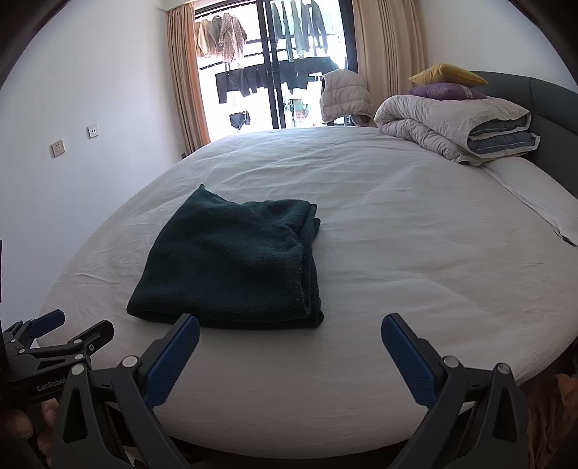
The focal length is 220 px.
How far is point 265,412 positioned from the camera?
0.15 metres

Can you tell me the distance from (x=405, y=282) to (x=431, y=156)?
0.82 metres

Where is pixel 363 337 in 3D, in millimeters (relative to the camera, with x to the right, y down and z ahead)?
(75, 90, 207)

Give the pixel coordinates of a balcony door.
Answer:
(275, 73)

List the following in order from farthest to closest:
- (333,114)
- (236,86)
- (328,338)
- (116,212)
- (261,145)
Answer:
(236,86), (333,114), (261,145), (116,212), (328,338)

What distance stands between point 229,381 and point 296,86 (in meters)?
3.80

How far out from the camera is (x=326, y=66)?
7.657 ft

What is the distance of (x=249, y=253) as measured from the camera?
0.26m

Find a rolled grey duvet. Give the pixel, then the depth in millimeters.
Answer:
(456, 126), 642 millimeters

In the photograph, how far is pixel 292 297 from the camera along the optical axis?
20.6cm

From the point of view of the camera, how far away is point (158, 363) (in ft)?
0.20

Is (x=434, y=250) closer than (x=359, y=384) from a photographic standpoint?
No

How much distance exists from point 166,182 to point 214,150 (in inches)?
16.88

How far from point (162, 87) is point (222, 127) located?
5.900 ft

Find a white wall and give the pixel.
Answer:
[91, 107]

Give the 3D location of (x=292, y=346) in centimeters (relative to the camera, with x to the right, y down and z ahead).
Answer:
(0.2, 9.7, 20.8)

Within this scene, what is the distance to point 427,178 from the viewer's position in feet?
1.82

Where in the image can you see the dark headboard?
(552, 119)

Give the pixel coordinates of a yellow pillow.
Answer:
(447, 74)

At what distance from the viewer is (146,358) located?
63mm

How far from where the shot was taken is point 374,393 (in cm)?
15.7

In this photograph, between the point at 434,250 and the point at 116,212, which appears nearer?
the point at 434,250
